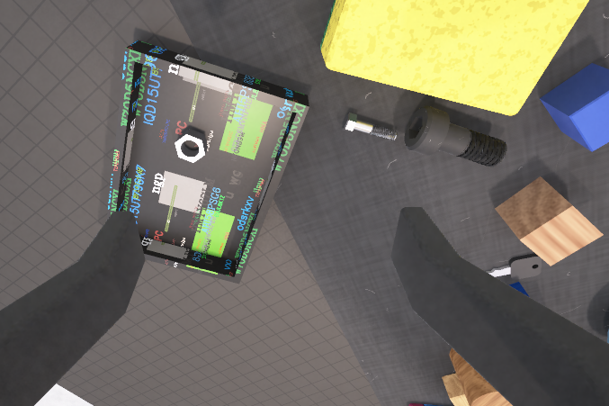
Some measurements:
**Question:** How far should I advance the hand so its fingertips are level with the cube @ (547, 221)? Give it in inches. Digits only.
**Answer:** 3.5

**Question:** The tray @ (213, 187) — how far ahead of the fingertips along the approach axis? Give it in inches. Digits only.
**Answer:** 5.0

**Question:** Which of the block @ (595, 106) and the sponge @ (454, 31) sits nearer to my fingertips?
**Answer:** sponge

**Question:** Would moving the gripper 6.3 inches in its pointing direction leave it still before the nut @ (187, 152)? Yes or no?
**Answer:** No.

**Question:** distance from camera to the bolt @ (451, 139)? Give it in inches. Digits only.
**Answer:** 7.9

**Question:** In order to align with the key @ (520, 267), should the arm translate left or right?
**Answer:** right

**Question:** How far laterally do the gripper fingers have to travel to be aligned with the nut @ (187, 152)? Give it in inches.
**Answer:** left by 1.8

